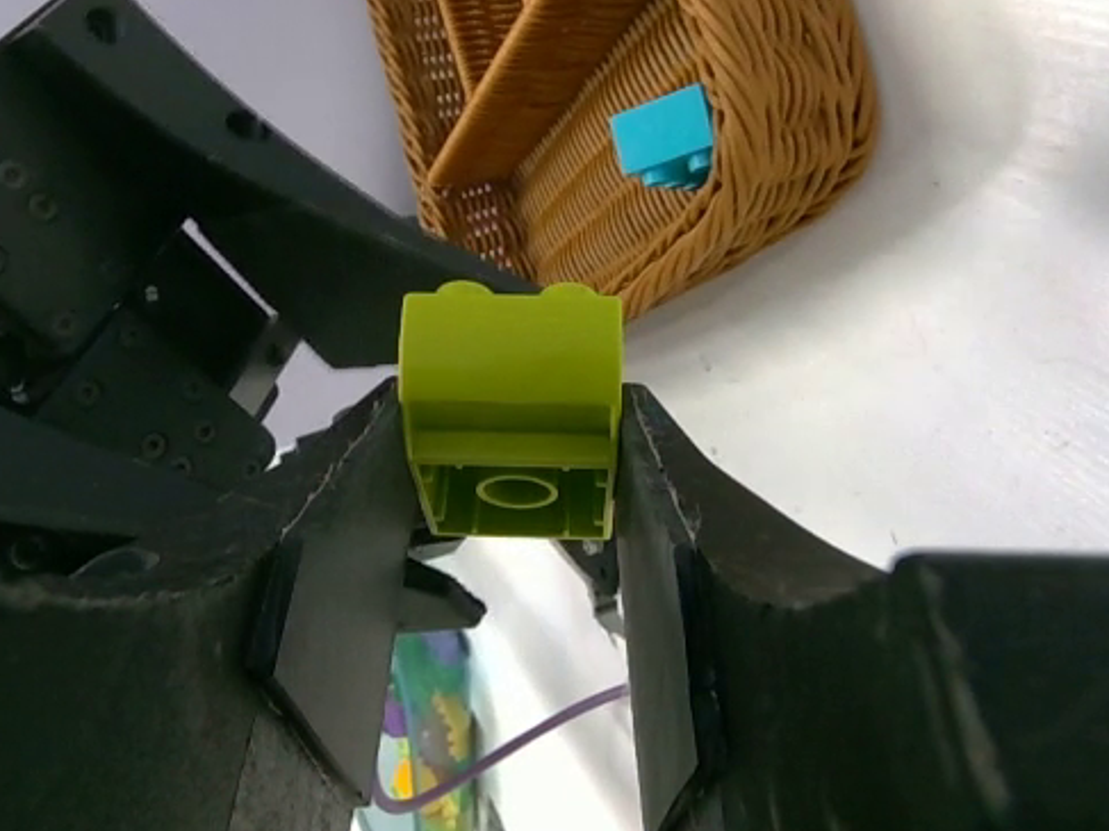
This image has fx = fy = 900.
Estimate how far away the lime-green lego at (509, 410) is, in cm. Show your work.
Physical size ~ 3.1 cm
Opposite edges: (403, 408), (619, 413)
Size in the image = sqrt((619 - 403)**2 + (413 - 408)**2) = 216 px
Distance = focal length * physical size / size in the image = 900 * 3.1 / 216 = 12.9 cm
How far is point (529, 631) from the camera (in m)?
0.670
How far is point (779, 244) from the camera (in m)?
0.334
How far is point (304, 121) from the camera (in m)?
0.709
